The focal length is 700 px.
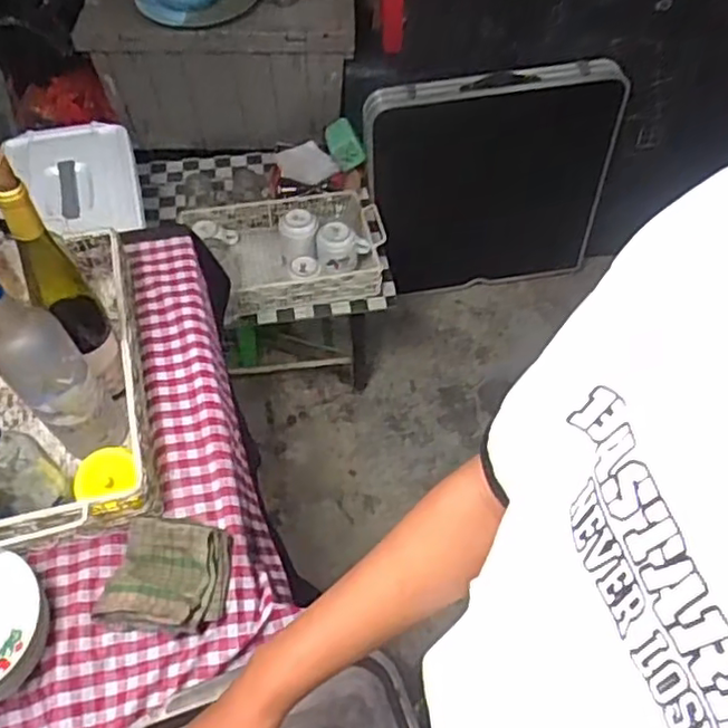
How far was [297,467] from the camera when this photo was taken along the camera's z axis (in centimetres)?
175.6

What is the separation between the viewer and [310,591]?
5.069 ft

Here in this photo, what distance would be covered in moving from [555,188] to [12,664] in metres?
1.649

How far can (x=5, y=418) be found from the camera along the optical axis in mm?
894

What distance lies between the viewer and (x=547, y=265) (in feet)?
6.791

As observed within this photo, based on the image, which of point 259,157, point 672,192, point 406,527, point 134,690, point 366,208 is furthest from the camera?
point 672,192

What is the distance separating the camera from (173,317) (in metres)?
0.976

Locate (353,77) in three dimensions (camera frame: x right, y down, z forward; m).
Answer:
(-0.026, -0.691, 1.687)

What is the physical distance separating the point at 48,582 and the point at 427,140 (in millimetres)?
1284

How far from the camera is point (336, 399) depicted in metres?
1.860

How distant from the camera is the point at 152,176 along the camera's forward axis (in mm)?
1706

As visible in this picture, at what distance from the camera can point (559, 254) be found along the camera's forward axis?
2033mm

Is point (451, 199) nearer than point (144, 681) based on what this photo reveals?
No

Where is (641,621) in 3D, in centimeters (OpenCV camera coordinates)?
(11.2, 10.4, 28.3)

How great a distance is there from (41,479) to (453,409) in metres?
1.232

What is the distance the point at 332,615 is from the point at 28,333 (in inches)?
15.69

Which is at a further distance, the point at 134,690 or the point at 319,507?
the point at 319,507

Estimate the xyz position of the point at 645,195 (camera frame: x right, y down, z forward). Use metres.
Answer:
(0.785, -0.468, 1.946)

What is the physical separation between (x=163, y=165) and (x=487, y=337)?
0.973 meters

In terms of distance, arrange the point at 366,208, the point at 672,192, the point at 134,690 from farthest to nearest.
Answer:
the point at 672,192
the point at 366,208
the point at 134,690

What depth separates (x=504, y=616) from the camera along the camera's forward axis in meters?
0.433

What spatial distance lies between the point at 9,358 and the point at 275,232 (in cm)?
95.7

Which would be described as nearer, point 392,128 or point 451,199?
point 392,128
